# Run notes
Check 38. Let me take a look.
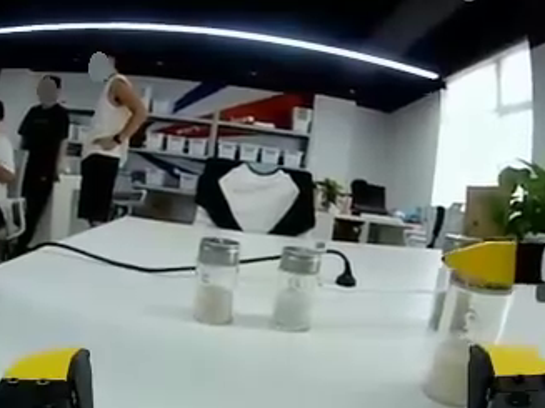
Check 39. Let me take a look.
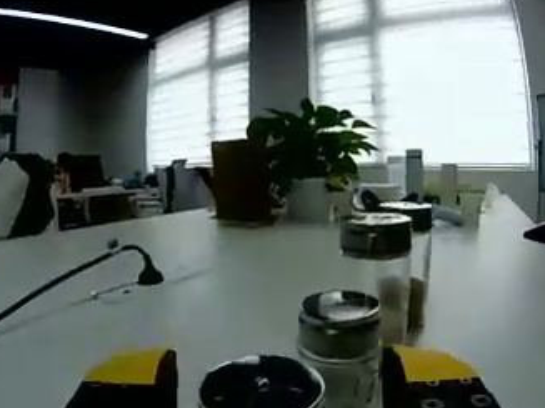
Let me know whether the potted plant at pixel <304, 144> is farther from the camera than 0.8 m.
Yes.
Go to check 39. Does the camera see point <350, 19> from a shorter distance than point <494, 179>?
No.
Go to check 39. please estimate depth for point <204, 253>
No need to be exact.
0.7 m.
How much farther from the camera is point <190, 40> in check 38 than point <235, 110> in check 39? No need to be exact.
1.0 m.
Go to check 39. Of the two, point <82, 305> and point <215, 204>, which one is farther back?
Point <215, 204>.
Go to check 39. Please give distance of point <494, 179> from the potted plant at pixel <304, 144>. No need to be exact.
1.7 m.
